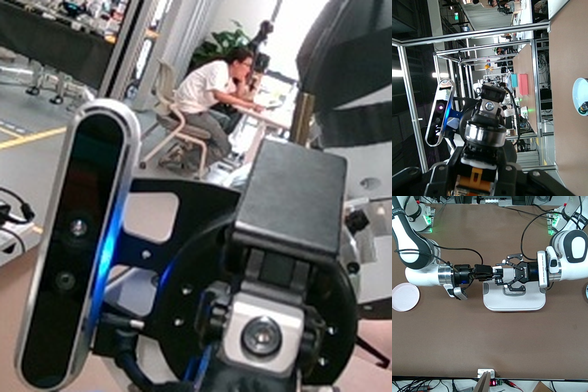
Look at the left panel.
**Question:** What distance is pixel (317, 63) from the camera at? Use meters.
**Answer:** Approximately 0.372 m

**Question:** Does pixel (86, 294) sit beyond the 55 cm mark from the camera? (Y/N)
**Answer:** N

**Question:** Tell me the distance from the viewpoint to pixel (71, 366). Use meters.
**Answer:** Approximately 0.249 m

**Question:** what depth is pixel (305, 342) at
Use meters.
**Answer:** Approximately 0.158 m

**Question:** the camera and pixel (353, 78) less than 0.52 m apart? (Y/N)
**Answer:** Y

